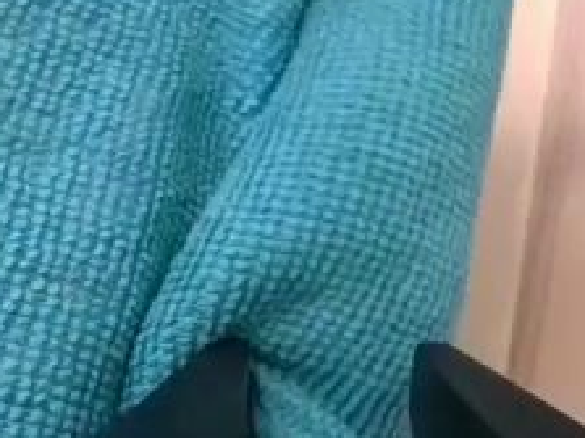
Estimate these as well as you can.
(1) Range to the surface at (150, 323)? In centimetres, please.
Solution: 10.5
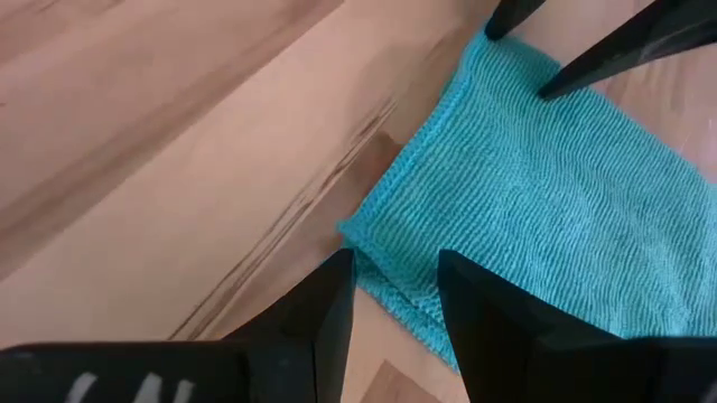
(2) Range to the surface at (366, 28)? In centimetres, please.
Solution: 14.3
